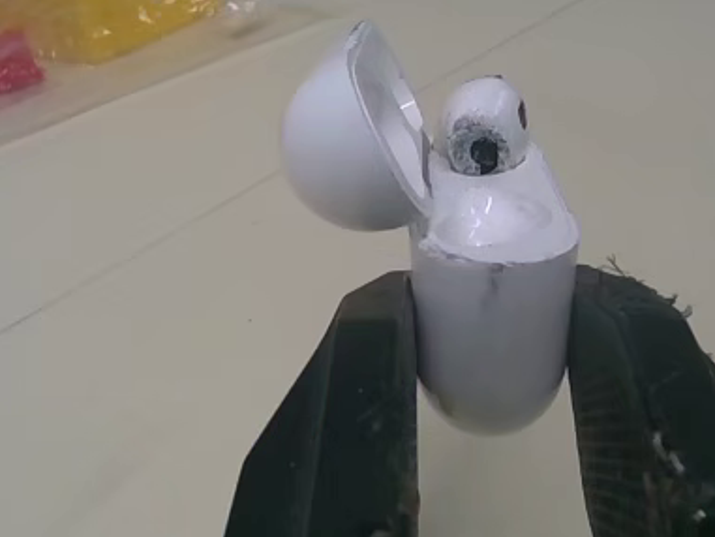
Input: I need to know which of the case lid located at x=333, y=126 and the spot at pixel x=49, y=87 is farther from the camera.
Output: the spot at pixel x=49, y=87
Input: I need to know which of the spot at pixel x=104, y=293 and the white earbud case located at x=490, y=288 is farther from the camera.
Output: the spot at pixel x=104, y=293
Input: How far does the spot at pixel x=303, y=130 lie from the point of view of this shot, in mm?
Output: 80 mm
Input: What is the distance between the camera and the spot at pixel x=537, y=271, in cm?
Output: 7.8 cm
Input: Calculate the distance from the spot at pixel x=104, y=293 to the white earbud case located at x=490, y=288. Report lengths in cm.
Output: 23.6 cm
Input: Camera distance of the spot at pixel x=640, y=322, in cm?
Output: 7.4 cm
